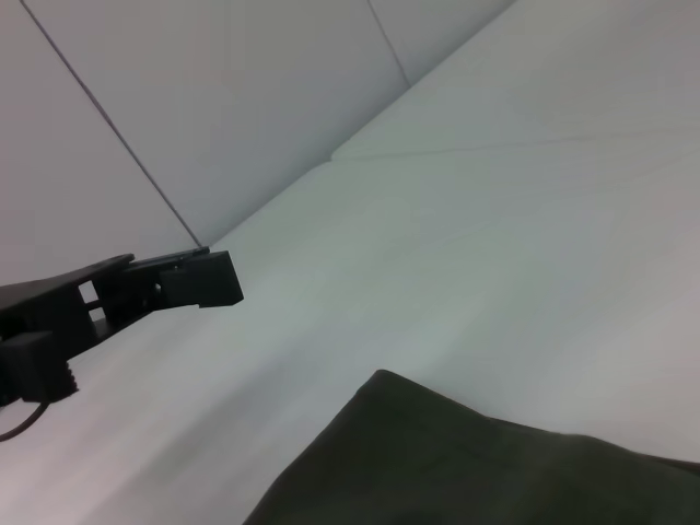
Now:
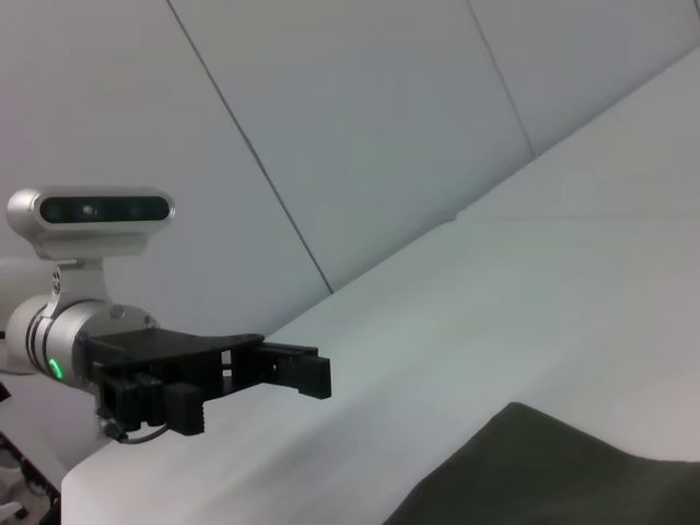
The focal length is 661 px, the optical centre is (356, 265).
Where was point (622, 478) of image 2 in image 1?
[491, 457]
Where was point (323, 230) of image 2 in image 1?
[186, 181]
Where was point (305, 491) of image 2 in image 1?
[164, 489]
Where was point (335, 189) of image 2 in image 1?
[194, 135]
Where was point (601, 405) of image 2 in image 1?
[474, 360]
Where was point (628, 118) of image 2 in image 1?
[499, 39]
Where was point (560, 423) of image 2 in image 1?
[428, 391]
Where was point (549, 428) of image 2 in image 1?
[417, 397]
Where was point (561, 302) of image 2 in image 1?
[435, 245]
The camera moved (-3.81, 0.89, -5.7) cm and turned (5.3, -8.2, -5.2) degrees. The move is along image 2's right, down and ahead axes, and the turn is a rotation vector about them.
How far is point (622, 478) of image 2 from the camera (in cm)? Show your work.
Same point in image 1: (491, 457)
Lens distortion: small
With the camera's turn undone = (491, 457) rotated by (-5.3, 8.2, 5.2) degrees = (577, 552)
Parallax in y = 552 − 478 = 74 px
Pixels from centre = 552 − 265 = 287 px
Depth = (focal length × move down − pixels from centre × move ahead) / parallax = (661 × 0.89 − 287 × (-5.7)) / 74 = (588.29 − (-1635.9)) / 74 = 2224.19 / 74 = 30.1 cm
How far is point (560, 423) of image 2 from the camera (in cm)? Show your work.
Same point in image 1: (428, 391)
Lens distortion: small
With the camera's turn undone = (428, 391) rotated by (-5.3, 8.2, 5.2) degrees = (513, 471)
Parallax in y = 471 − 423 = 48 px
Pixels from centre = 471 − 265 = 206 px
Depth = (focal length × move down − pixels from centre × move ahead) / parallax = (661 × 0.89 − 206 × (-5.7)) / 48 = (588.29 − (-1174.2)) / 48 = 1762.49 / 48 = 36.7 cm
